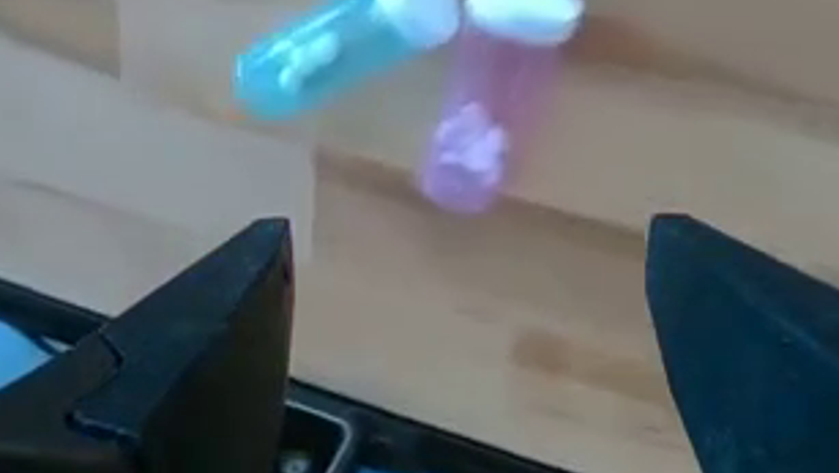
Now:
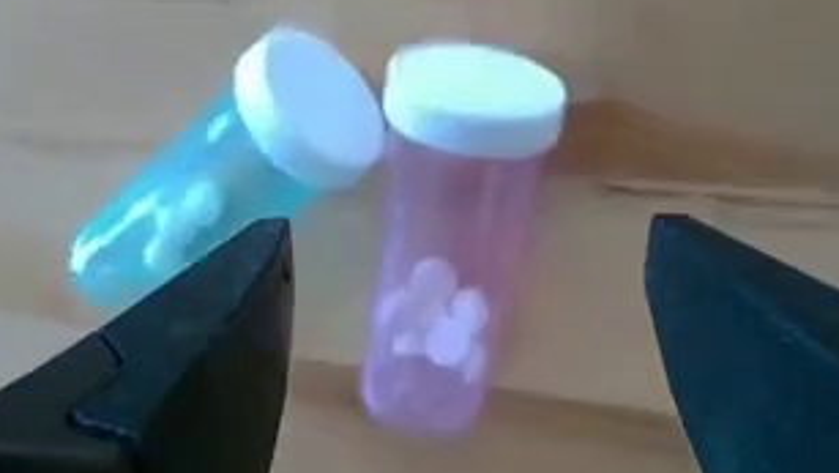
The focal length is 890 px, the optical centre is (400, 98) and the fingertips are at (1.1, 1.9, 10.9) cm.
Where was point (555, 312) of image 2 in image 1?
[554, 149]
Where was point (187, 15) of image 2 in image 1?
out of view
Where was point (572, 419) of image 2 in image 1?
[556, 221]
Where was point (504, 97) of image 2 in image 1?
[543, 7]
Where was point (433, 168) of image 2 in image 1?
[489, 44]
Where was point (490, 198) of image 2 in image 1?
[524, 68]
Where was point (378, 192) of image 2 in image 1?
[450, 55]
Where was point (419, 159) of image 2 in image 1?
[481, 37]
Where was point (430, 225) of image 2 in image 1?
[480, 81]
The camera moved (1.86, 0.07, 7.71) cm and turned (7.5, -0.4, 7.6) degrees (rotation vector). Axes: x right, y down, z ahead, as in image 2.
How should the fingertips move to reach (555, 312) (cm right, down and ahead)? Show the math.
Same point in image 1: (554, 149)
Lens distortion: small
Without the rotation = (554, 149) rotated by (-7.5, 0.4, -7.6) degrees = (576, 245)
Parallax in y = 245 - 312 = -67 px
Pixels from centre = 245 - 98 = 147 px
Depth = (focal length · move down - pixels from centre · move ahead) / parallax = (890 · 0.07 - 147 · 7.71) / (-67) = (62.3 - 1133.37) / (-67) = -1071.07 / (-67) = 16.0 cm
Right of the camera = (x - centre x) · depth / focal length = (555 - 400) · 16.0 / 890 = 2.8 cm
Down from the camera = (y - centre y) · depth / focal length = (312 - 98) · 16.0 / 890 = 3.8 cm
From the fingertips = (right, down, depth) - fingertips = (2.8, 3.8, 16.0) - (1.1, 1.9, 10.9) = (1.7, 1.9, 5.1) cm
Between the fingers? no
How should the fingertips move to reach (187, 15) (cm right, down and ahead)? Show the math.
Same point in image 1: out of view, so can't triangulate
Depth by eye ≈ 15.9 cm
Right of the camera = (x - centre x) · depth / focal length = (187 - 400) · 15.9 / 890 = -3.8 cm
Down from the camera = (y - centre y) · depth / focal length = (15 - 98) · 15.9 / 890 = -1.5 cm
From the fingertips = (right, down, depth) - fingertips = (-3.8, -1.5, 15.9) - (1.1, 1.9, 10.9) = (-4.9, -3.4, 5.0) cm
Between the fingers? no
